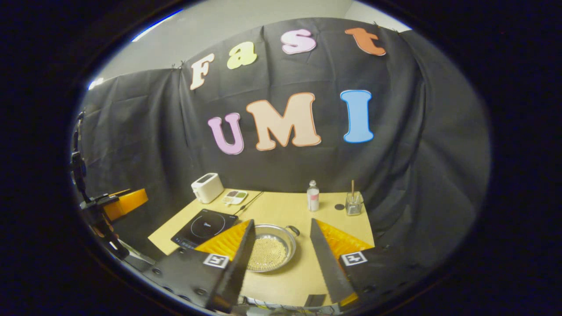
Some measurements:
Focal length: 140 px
lens-to-surface at (351, 250) distance (centimeters):
7.7
lens-to-surface at (251, 185) distance (centimeters):
93.2
lens-to-surface at (344, 119) distance (centimeters):
61.4
lens-to-surface at (261, 101) distance (centimeters):
68.8
lens-to-surface at (178, 106) distance (centimeters):
89.6
